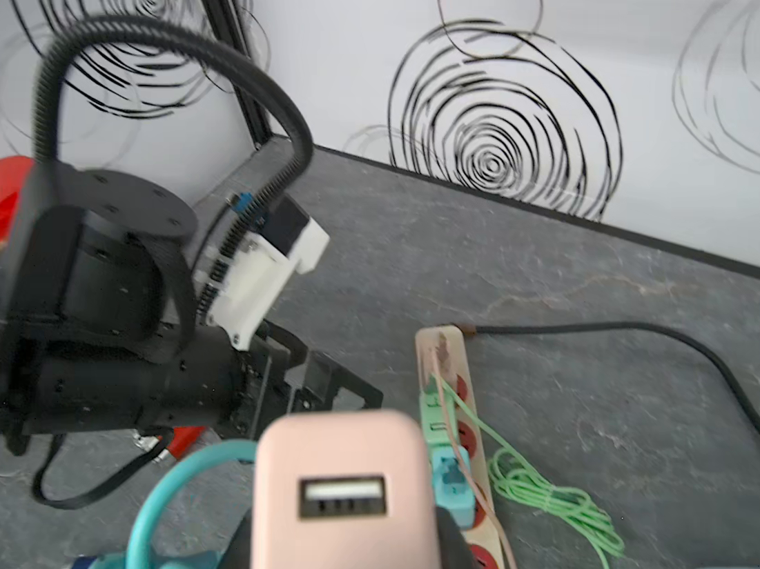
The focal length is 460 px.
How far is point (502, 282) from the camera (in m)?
0.52
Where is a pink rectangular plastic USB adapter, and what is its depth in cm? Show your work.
Position in the image: (345, 546)
Opposite edges: (252, 546), (437, 546)
Size in the image = 437 − 252 = 185 px
Real size ≈ 2.7 cm
Depth = focal length × real size / size in the image = 460 × 2.7 / 185 = 6.7 cm
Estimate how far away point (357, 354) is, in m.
0.50
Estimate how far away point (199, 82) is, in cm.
75.0
